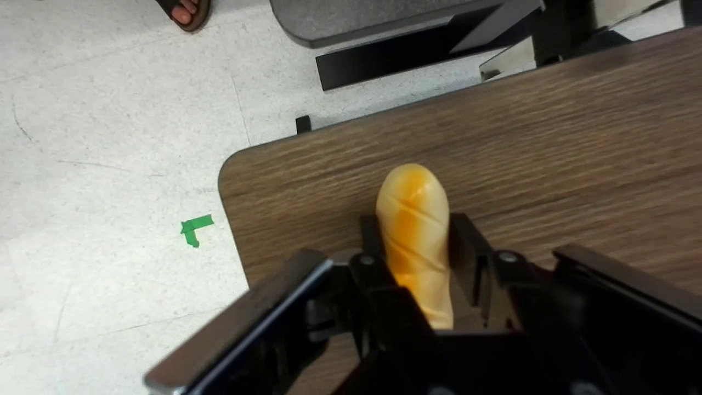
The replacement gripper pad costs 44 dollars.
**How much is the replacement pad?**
44 dollars

**i need the depth for the bread plush toy near (414,206)
Answer in m.**
0.154 m.

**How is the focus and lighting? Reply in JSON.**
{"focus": "slightly soft, with the gripper blurry", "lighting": "bright floor, darker gripper"}

**Work out how far the bread plush toy near (414,206) is from the table near (576,164). Answer in m.**
0.091 m.

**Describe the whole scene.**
A dark gripper reaches over a brown wood-grain table, with a yellow and cream bread-like object between its jaws. The floor is pale with a small green tape mark on the left. At the top are part of a person's foot in a sandal and a grey surface with black parts near it.

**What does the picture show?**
A black gripper is at a yellow and cream bread-shaped object over a brown wood-grain table.

